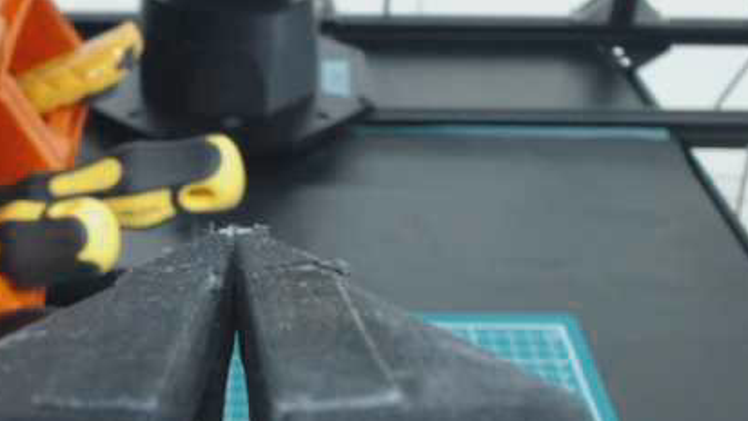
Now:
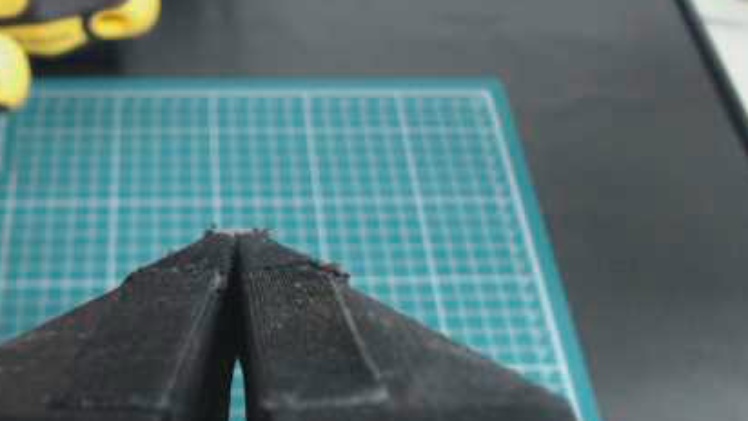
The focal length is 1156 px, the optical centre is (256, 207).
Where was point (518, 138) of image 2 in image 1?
[595, 369]
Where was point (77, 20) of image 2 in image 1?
[166, 194]
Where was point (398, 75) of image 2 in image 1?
[470, 310]
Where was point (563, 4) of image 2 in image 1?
[630, 249]
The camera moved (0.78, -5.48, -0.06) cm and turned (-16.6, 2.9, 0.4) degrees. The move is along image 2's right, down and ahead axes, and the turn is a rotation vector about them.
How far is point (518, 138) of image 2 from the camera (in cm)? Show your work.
In image 1: (595, 369)
Lens distortion: small
With the camera's turn undone = (595, 369) rotated by (16.6, -2.9, -0.4) degrees = (533, 30)
Parallax in y = 30 - 138 = -108 px
Pixels from centre = 30 - 207 = -177 px
Depth = (focal length * move down - pixels from centre * move ahead) / parallax = (1156 * (-5.48) - (-177) * (-0.06)) / (-108) = (-6334.88 - 10.62) / (-108) = -6345.5 / (-108) = 58.8 cm
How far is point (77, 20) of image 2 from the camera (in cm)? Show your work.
In image 1: (166, 194)
Lens distortion: small
With the camera's turn undone = (166, 194) rotated by (16.6, -2.9, -0.4) degrees = (99, -152)
Parallax in y = -152 - 20 = -172 px
Pixels from centre = -152 - 207 = -359 px
Depth = (focal length * move down - pixels from centre * move ahead) / parallax = (1156 * (-5.48) - (-359) * (-0.06)) / (-172) = (-6334.88 - 21.54) / (-172) = -6356.42 / (-172) = 37.0 cm
